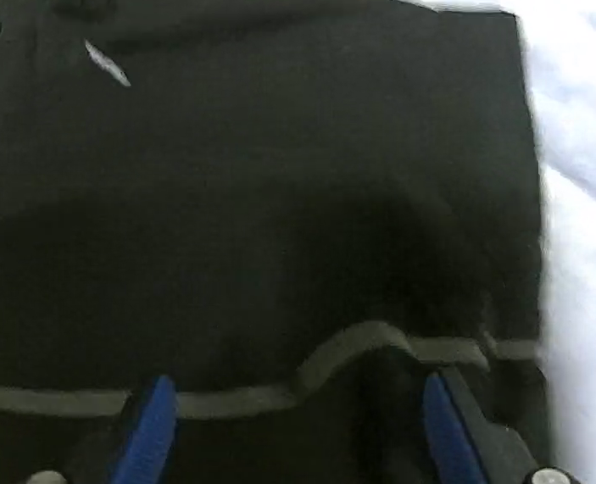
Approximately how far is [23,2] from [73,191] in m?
0.114

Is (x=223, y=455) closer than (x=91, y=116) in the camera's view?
Yes

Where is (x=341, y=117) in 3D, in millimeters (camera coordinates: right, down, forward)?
(15, -44, 182)

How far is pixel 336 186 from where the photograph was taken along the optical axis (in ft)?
0.566

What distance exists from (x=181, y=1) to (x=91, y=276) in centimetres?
12.1

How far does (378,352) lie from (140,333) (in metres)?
0.075

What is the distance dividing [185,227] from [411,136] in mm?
84

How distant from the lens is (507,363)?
0.153 meters

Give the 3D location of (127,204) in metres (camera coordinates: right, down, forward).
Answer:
(-0.060, -0.013, 0.177)

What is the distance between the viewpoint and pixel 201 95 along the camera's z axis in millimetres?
189

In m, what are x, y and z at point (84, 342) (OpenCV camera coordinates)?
(-0.071, 0.033, 0.161)

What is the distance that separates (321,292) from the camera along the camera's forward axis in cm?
16.1

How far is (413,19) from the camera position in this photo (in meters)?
0.197

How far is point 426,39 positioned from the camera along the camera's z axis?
193mm

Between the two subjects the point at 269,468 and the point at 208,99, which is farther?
the point at 208,99

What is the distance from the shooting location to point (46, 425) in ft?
0.502

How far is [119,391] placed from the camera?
0.155 metres

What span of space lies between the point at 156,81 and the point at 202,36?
0.085 ft

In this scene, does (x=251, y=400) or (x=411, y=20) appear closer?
(x=251, y=400)

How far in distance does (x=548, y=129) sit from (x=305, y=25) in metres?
0.108

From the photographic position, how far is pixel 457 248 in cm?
16.4
